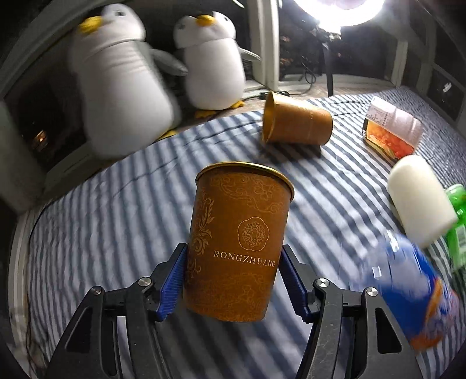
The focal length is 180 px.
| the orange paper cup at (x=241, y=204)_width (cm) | 5.1 |
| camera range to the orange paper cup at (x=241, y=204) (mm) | 87 |
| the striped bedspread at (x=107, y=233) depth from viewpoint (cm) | 17.6 |
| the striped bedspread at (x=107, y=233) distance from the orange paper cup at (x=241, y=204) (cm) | 18.5 |
